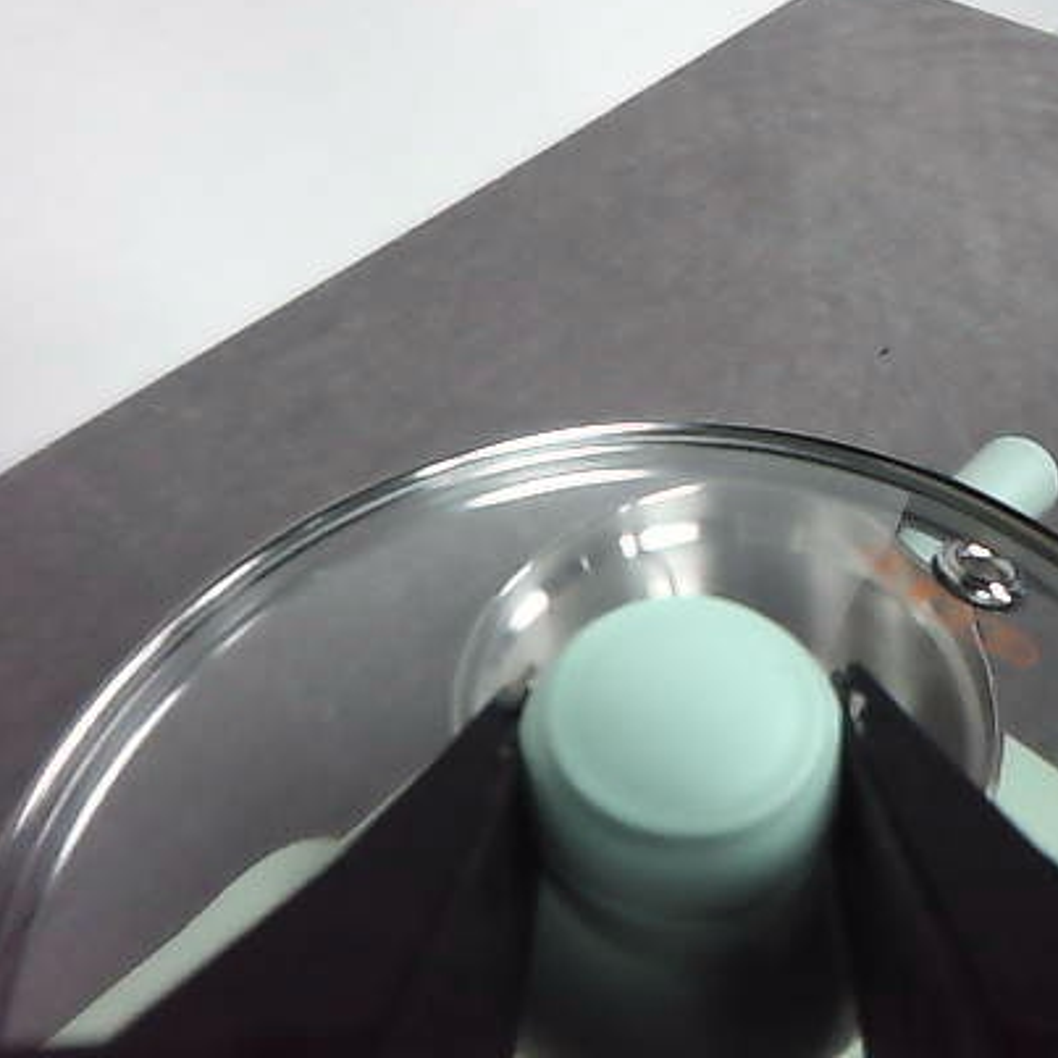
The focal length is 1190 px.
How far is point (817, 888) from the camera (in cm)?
10.9
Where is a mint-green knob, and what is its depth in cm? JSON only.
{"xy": [678, 731], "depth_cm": 10.9}
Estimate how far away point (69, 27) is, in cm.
52.5
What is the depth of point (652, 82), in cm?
85.0
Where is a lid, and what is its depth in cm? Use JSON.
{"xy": [263, 723], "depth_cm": 16.8}
